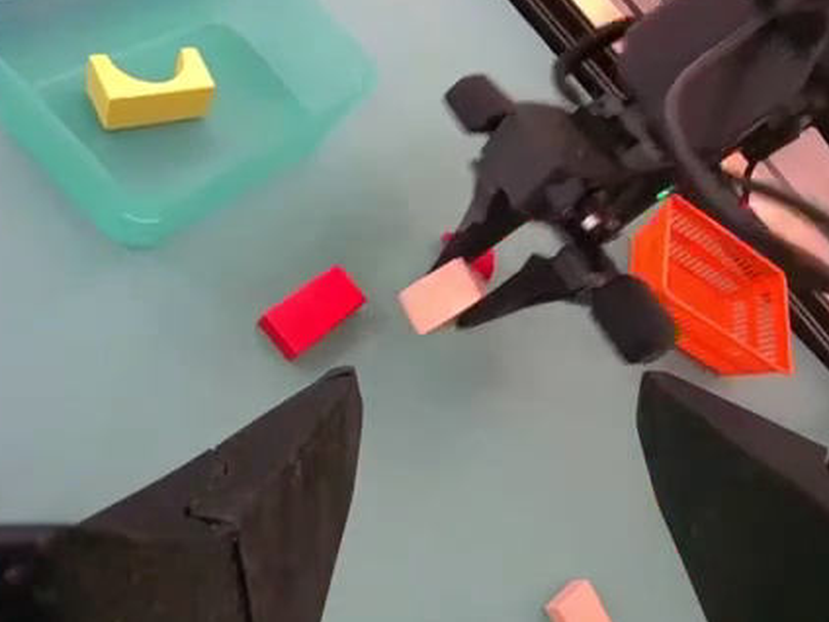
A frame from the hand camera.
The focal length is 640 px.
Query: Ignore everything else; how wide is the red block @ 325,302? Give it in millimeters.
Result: 30 millimeters
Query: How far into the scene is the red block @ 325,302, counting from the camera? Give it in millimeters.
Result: 377 millimeters
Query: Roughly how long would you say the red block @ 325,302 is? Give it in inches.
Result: 2.4 inches
